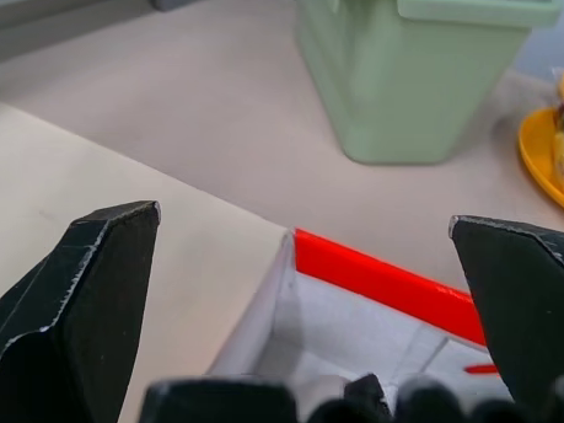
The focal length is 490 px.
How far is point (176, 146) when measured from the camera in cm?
37.0

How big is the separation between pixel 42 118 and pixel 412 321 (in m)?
0.32

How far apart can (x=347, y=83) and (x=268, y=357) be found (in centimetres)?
20.1

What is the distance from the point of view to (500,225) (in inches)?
3.49

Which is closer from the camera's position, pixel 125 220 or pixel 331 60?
pixel 125 220

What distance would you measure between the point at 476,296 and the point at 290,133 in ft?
1.04

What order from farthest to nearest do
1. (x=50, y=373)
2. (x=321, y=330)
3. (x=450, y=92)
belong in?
1. (x=450, y=92)
2. (x=321, y=330)
3. (x=50, y=373)

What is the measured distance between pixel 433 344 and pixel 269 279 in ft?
0.26

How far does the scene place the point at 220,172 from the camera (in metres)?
0.35

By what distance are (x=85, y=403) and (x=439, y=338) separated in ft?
0.61

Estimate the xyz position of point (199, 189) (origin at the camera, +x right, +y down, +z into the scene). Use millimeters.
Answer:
(-57, -15, 337)

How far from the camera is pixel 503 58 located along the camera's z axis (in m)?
0.34

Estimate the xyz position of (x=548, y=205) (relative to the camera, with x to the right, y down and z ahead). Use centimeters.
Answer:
(20.2, -0.4, 36.9)

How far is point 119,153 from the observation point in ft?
1.17

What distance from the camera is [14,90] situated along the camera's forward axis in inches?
15.66

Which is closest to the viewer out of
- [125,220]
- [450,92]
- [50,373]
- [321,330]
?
[50,373]

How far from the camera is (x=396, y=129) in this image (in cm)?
36.3

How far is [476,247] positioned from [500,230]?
0.034 feet

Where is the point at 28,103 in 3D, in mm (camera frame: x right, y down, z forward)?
(-205, -87, 386)

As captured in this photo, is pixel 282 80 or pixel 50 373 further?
pixel 282 80

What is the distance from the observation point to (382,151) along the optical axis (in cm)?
37.7

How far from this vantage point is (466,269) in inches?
4.00

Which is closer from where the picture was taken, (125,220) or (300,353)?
(125,220)
